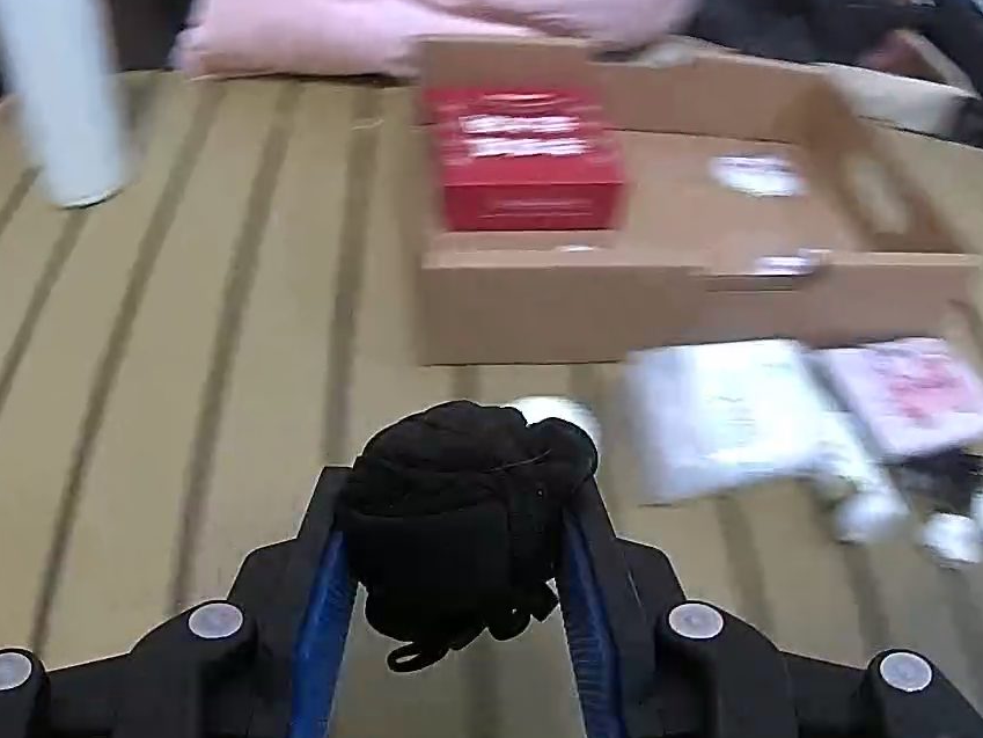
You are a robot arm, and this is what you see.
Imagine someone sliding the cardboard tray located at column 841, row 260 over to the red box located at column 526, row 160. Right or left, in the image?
Left
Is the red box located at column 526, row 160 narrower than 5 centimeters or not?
No
